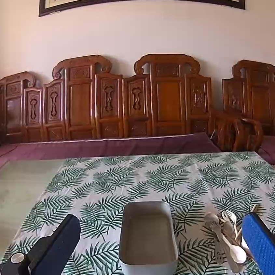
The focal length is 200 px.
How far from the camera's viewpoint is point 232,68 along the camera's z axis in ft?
4.824

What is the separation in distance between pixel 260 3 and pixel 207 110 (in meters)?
1.197

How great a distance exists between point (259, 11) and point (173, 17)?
31.83 inches

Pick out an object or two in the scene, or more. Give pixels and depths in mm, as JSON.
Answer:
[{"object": "grey metal tin", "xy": [147, 238], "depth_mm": 450}]

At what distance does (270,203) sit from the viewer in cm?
52.0

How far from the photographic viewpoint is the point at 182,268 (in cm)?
35.8

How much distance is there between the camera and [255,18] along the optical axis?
4.348 ft

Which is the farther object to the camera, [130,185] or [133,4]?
[133,4]

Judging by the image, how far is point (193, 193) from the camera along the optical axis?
0.624 m

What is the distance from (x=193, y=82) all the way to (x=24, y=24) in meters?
1.659

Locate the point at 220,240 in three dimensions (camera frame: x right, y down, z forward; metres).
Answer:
(0.200, 0.250, 0.411)

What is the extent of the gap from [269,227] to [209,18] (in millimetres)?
1601

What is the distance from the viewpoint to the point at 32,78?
5.167 feet

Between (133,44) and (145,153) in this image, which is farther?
(133,44)

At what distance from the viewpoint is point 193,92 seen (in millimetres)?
1509

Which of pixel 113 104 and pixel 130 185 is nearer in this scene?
pixel 130 185

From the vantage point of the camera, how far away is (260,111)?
1.471 m

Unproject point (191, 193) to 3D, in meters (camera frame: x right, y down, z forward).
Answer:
(0.176, 0.183, 0.626)
